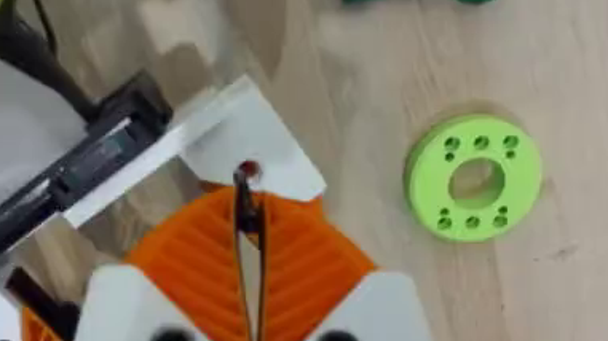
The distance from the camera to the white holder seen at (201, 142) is 0.23 m.
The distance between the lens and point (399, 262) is 0.44 m.
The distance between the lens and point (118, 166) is 0.21 m.
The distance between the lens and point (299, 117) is 0.40 m.
